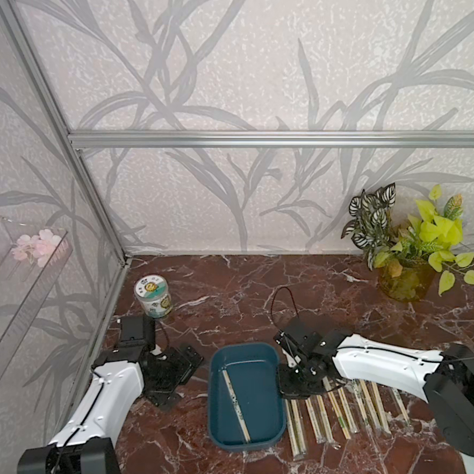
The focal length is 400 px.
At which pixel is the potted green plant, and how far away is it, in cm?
(404, 258), 98.8 cm
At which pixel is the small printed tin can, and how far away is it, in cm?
(152, 291), 103.5 cm
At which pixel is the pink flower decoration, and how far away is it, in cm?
(41, 246), 77.3 cm
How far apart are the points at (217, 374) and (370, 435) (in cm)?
38.0
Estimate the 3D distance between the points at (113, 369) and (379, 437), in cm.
57.9
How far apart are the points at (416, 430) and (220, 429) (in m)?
0.44
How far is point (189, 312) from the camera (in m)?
1.09
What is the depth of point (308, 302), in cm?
112.0
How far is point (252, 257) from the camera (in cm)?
123.0
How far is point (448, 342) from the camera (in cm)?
103.0
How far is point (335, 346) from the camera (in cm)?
67.1
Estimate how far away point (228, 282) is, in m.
1.16
